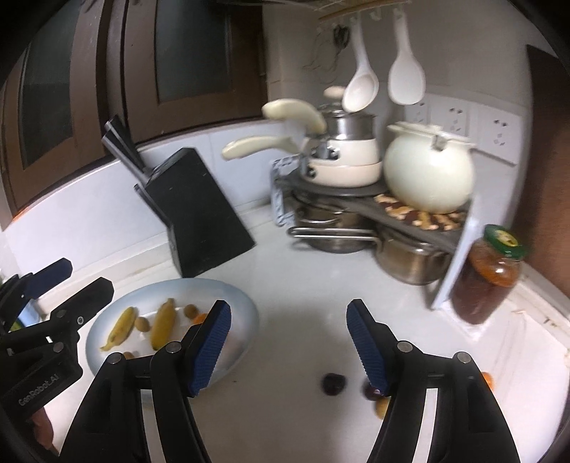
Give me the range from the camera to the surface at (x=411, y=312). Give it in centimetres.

~29.8 centimetres.

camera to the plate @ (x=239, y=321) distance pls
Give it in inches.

~11.8 inches.

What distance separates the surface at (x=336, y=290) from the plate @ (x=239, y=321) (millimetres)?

~165 millimetres.

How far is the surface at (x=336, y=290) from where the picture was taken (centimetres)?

~35.7 centimetres.

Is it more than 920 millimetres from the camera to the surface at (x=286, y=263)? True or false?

False.

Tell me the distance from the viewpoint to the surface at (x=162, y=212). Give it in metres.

~0.309 metres.

